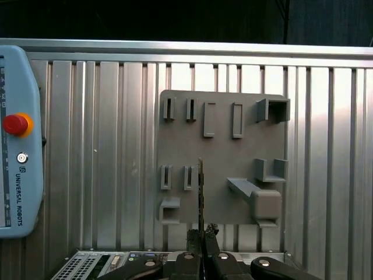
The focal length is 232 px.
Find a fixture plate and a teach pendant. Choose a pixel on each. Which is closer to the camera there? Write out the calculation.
Fixture plate: pixel (221, 176), depth ≈ 37.9 cm
Teach pendant: pixel (17, 146), depth ≈ 34.4 cm
Comparison: 34.4 < 37.9
Answer: teach pendant
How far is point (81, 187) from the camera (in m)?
0.382
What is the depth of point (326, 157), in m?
0.388
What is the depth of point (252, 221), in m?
0.383
